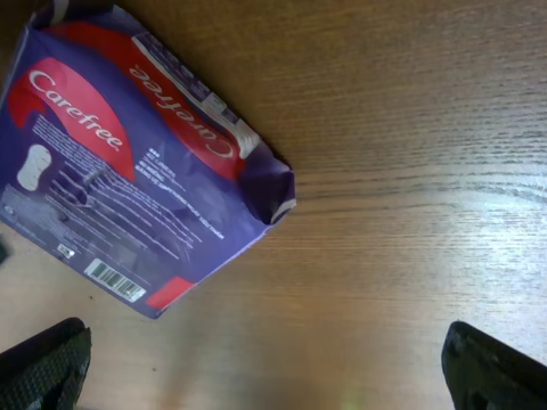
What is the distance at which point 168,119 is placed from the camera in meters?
0.153

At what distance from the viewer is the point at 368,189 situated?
202 millimetres

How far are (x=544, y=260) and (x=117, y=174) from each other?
22.7 centimetres

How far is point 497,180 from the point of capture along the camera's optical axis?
0.605 ft

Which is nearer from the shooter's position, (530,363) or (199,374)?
(530,363)

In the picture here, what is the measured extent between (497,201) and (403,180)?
48mm

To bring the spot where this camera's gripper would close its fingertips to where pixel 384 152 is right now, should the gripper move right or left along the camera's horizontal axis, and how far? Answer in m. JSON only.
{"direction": "right", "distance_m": 0.058}

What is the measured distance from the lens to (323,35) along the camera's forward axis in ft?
0.530

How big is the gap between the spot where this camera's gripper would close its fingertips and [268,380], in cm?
27.3

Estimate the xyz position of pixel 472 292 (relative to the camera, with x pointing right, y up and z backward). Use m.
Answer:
(0.122, -0.053, -0.229)

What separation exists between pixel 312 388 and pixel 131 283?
0.210m

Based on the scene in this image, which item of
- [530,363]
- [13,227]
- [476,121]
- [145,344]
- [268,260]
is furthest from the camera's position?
[145,344]

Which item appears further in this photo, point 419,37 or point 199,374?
point 199,374

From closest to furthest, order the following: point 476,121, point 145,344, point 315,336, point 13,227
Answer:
point 476,121
point 13,227
point 315,336
point 145,344

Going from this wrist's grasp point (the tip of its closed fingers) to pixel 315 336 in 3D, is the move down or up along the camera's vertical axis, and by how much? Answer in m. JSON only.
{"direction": "down", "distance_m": 0.067}

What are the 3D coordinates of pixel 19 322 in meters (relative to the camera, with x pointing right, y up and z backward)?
(-0.261, -0.121, -0.371)

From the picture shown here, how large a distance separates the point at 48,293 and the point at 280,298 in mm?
217

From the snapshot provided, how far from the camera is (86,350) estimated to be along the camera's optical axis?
3.74 inches

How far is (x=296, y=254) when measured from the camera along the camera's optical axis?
0.239 metres

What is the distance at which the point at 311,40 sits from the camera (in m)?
0.164

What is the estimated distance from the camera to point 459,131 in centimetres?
17.4

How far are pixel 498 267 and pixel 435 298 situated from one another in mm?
43

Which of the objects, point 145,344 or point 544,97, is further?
point 145,344

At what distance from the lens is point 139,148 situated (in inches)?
6.07

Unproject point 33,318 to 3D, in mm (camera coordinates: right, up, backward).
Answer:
(-239, -113, -359)

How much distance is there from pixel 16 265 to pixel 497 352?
35.8 centimetres

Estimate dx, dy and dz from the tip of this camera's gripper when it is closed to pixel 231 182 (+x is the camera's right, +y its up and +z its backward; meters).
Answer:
(-0.016, 0.044, -0.069)
